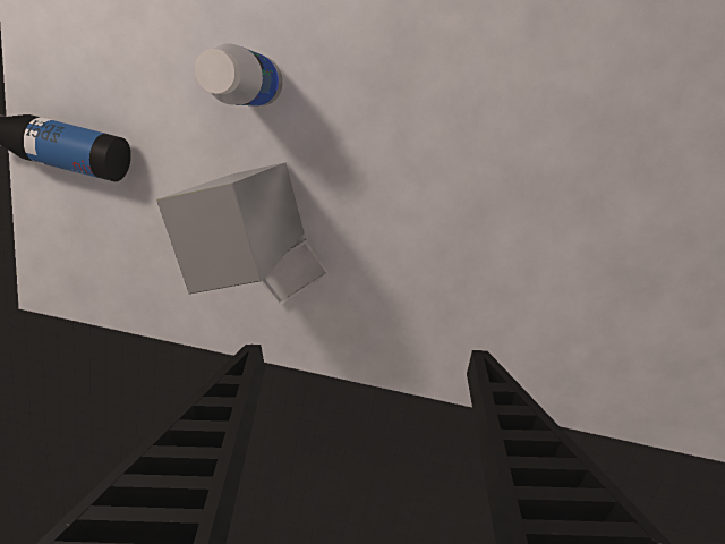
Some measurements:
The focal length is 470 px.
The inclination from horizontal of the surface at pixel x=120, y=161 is 90 deg.
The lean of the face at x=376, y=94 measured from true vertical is 90 deg.
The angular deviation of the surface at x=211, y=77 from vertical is 90 deg.
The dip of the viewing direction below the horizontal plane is 71 deg.
